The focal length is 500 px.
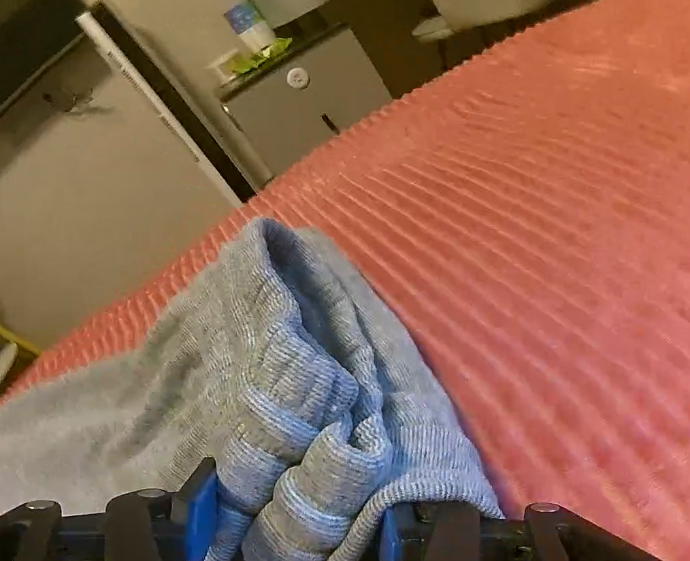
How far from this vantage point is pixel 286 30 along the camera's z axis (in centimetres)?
144.9

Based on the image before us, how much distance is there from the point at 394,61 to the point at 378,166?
1.124 m

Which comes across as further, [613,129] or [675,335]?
[613,129]

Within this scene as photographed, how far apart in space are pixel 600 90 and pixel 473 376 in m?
0.286

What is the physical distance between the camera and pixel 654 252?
22.7cm

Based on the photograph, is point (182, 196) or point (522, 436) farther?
point (182, 196)

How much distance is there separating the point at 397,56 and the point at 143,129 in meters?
0.921

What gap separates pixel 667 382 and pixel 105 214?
192.1 cm

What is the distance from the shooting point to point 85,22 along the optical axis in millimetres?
1232

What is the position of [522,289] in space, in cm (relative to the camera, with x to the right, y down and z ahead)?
(9.2, 0.2, 25.6)

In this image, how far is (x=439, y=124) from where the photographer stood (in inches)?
17.82

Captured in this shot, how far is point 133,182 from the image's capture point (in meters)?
1.763

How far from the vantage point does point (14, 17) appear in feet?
4.304

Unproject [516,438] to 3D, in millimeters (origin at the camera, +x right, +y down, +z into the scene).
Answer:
(71, 62, 194)

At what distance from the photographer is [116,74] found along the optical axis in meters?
1.586

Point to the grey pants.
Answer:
(286, 382)

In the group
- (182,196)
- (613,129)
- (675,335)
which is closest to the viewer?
(675,335)

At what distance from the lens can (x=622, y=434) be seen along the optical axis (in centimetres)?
17.1
